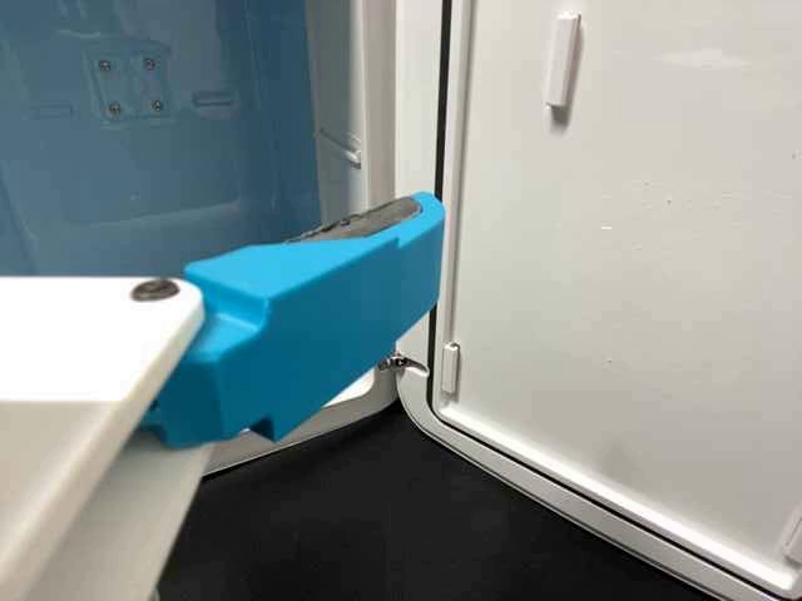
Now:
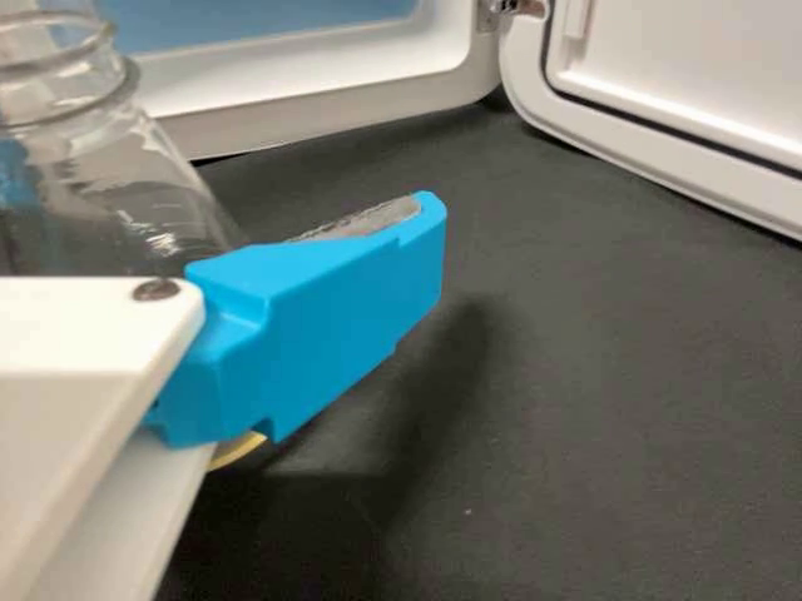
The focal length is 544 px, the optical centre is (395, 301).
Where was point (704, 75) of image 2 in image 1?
[536, 434]
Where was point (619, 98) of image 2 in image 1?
[484, 435]
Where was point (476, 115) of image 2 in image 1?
[386, 417]
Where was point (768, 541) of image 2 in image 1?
out of view
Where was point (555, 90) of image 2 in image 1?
[439, 419]
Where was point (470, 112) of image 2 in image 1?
[378, 416]
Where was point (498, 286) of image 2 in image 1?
out of view
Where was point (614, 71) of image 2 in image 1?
[478, 416]
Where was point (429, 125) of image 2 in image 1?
[346, 433]
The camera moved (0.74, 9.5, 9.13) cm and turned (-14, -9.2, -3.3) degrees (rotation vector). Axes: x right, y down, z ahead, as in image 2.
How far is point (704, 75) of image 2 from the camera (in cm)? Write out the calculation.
Same point in image 1: (536, 434)
Lens distortion: small
Corrected for the turn = (536, 434) rotated by (14, 9.2, 3.3) degrees = (624, 312)
Disparity in y = 312 - 75 = 237 px
Pixels from centre = 312 - 301 = 11 px
Depth = (focal length * move down - pixels from centre * move ahead) / disparity = (544 * 9.5 - 11 * 9.13) / 237 = (5168 - 100.43) / 237 = 5067.57 / 237 = 21.4 cm
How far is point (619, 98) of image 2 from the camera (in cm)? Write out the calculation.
Same point in image 1: (484, 435)
Lens distortion: small
Corrected for the turn = (484, 435) rotated by (14, 9.2, 3.3) degrees = (569, 309)
Disparity in y = 309 - 98 = 211 px
Pixels from centre = 309 - 301 = 8 px
Depth = (focal length * move down - pixels from centre * move ahead) / disparity = (544 * 9.5 - 8 * 9.13) / 211 = (5168 - 73.04) / 211 = 5094.96 / 211 = 24.1 cm
